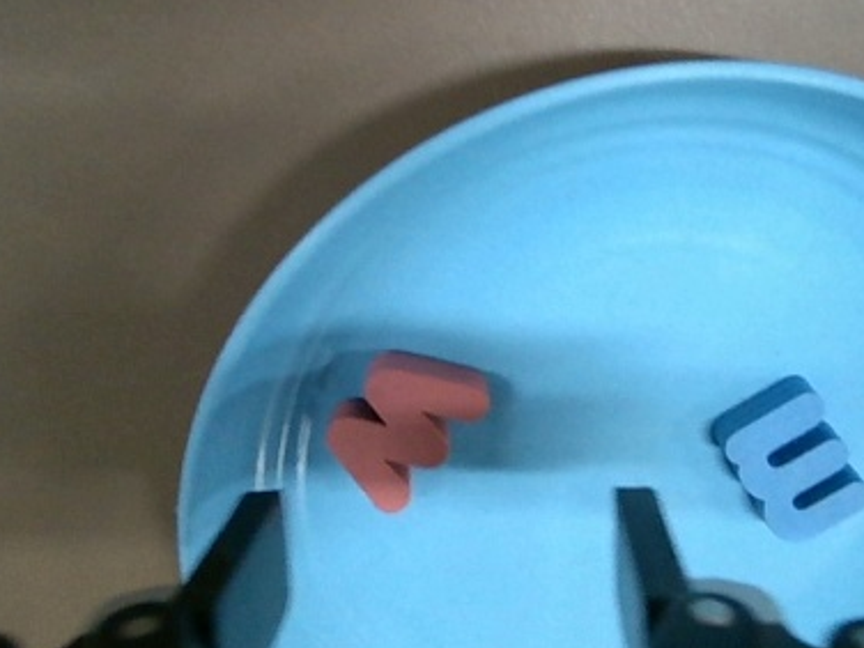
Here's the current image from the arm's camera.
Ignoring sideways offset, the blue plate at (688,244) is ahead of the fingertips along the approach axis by two centimetres.
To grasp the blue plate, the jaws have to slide right.
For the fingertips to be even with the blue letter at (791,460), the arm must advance three centimetres.
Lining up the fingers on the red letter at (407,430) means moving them one centimetre left and one centimetre up.
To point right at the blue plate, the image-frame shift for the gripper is up.
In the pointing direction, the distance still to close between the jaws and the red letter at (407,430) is two centimetres.
